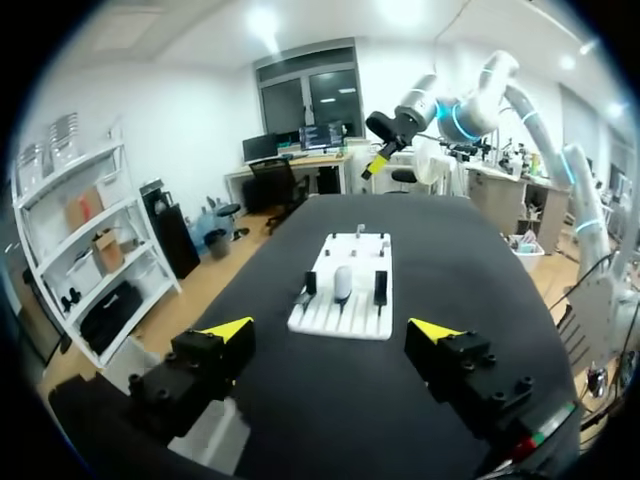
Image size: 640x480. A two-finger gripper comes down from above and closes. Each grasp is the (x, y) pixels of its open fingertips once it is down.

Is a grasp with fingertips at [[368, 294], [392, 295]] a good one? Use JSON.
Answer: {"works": true}

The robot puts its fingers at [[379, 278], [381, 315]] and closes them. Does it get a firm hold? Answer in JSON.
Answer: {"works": true}

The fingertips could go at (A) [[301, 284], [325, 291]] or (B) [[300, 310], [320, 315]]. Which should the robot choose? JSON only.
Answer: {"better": "A", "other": "finger_hits_object"}

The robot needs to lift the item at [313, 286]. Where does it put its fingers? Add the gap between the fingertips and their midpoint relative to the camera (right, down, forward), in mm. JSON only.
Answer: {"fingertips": [[297, 283], [323, 298]], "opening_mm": 65, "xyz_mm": [-35, 80, 356]}

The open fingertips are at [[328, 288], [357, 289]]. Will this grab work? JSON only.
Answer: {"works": true}

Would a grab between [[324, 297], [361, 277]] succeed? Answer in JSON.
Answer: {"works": true}

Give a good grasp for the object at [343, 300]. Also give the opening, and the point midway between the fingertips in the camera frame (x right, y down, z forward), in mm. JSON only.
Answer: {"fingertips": [[329, 288], [357, 290]], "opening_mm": 45, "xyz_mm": [21, 70, 326]}

